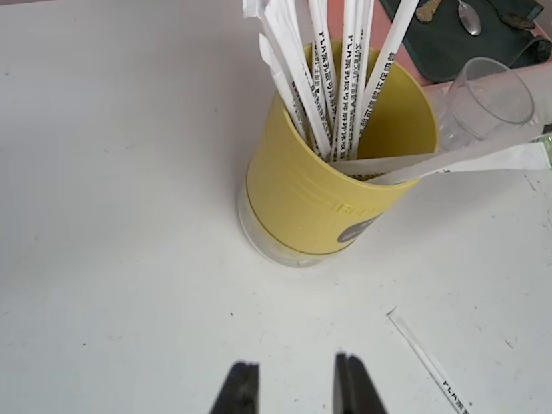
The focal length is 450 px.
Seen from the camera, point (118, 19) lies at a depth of 466 mm.
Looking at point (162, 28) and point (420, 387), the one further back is point (162, 28).
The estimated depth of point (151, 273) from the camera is 373 mm.
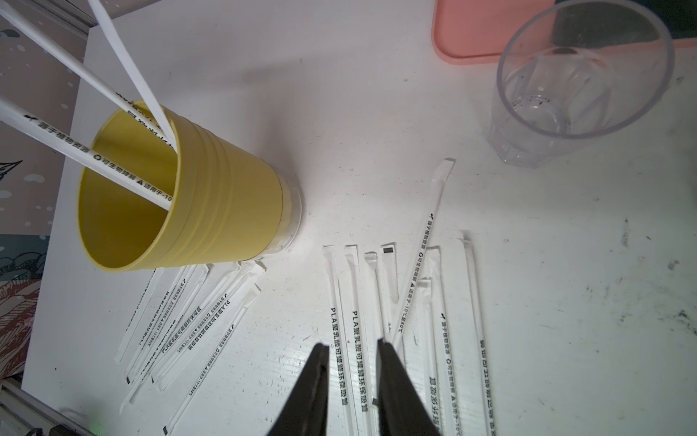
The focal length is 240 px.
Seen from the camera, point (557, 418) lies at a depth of 198 mm.
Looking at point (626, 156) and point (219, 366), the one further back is point (219, 366).
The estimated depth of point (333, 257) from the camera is 280 mm.
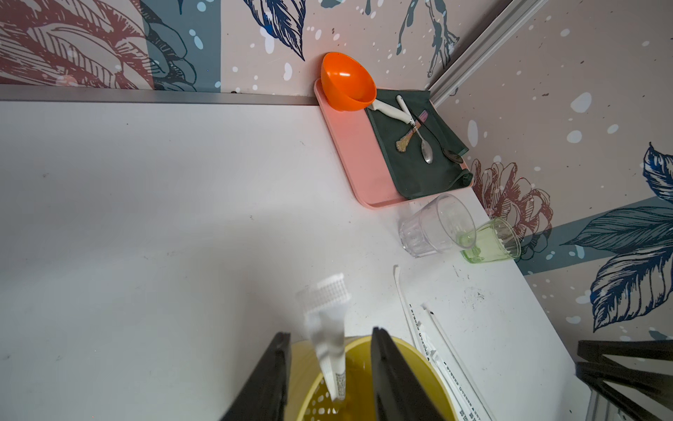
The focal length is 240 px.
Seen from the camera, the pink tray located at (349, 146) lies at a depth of 438 mm.
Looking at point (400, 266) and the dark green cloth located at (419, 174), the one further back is the dark green cloth located at (419, 174).
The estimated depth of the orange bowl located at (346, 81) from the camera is 459 mm.
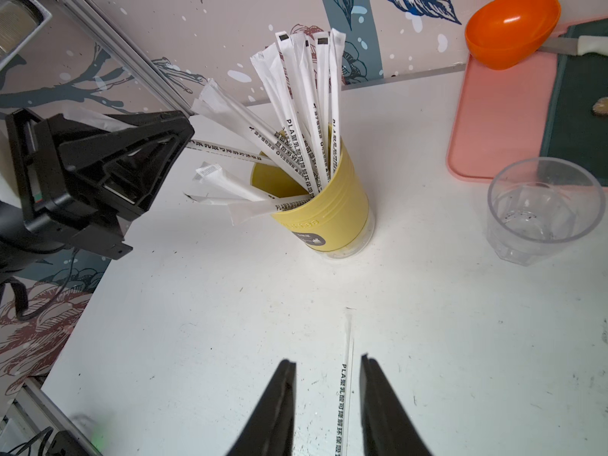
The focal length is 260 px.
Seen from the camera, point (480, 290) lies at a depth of 283 mm.
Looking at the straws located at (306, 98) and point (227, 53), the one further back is point (227, 53).
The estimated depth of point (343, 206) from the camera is 278 mm.
